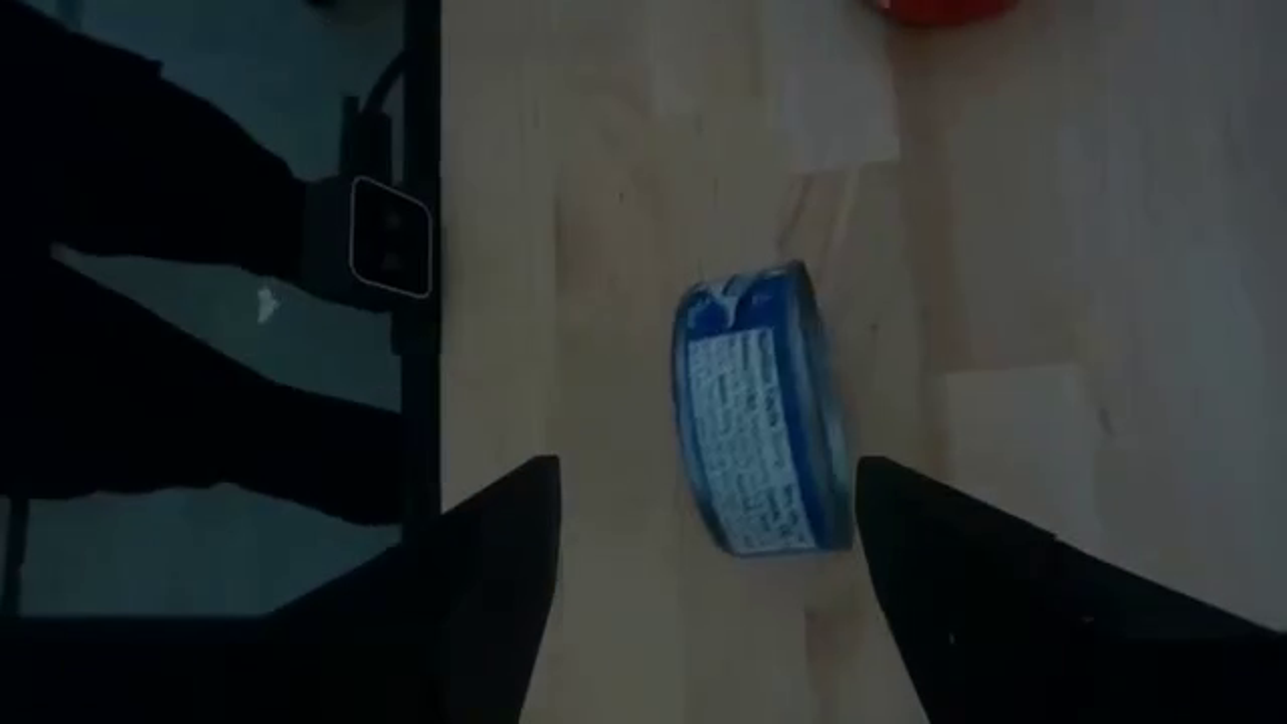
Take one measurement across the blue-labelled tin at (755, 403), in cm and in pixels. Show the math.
Physical span ≈ 6.7 cm
Opposite edges: (730, 278), (786, 554)
Apparent span = √((786 − 730)² + (554 − 278)²) = 282 px
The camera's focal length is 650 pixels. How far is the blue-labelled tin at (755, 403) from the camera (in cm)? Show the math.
Depth = focal length × physical span / apparent span = 650 × 6.7 / 282 = 15.4 cm
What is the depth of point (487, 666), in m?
0.069
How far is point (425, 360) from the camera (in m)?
0.286
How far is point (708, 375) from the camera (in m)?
0.147
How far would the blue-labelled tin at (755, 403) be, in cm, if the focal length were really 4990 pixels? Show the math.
Depth = focal length × physical span / apparent span = 4990 × 6.7 / 282 = 118.6 cm
